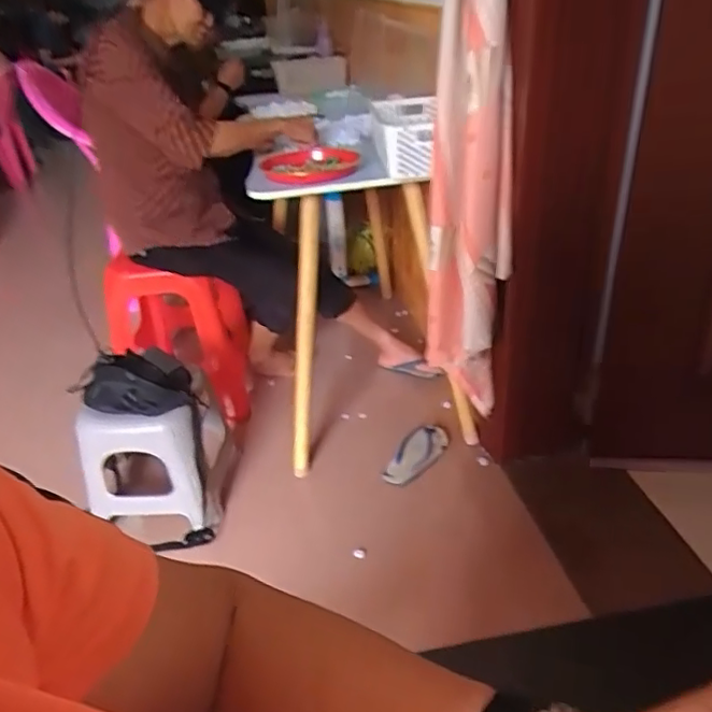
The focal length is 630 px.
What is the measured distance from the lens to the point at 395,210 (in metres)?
2.217

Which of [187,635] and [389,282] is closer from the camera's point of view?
[187,635]

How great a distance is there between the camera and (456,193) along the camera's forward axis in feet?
4.101

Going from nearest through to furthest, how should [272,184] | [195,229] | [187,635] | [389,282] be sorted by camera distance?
1. [187,635]
2. [272,184]
3. [195,229]
4. [389,282]

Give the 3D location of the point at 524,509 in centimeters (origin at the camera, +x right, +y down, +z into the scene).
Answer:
(45.5, 41.4, 169.5)

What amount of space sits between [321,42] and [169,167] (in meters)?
1.475

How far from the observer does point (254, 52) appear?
260.7 cm

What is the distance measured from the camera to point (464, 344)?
1352mm

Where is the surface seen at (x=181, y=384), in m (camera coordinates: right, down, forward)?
(-0.382, 0.062, 1.373)

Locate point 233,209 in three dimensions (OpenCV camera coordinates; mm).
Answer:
(-324, -389, 1663)

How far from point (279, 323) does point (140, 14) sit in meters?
0.761

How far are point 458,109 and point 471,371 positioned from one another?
0.554 metres

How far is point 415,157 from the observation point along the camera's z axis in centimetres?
125.1

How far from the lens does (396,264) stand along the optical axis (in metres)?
2.402

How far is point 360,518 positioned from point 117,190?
1.168 metres

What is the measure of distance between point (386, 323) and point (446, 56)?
1.052 meters

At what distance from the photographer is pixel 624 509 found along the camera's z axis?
1.581 m

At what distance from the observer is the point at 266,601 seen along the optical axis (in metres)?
0.354

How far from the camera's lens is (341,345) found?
6.705 feet

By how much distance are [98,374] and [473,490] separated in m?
1.042

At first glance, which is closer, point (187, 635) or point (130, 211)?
point (187, 635)

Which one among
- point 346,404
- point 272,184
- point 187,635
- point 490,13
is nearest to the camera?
point 187,635
